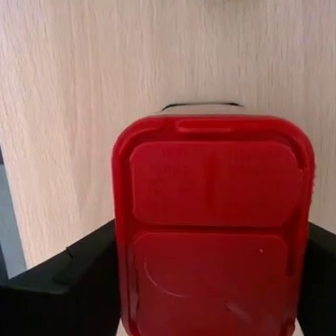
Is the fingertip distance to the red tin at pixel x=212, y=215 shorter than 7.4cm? Yes
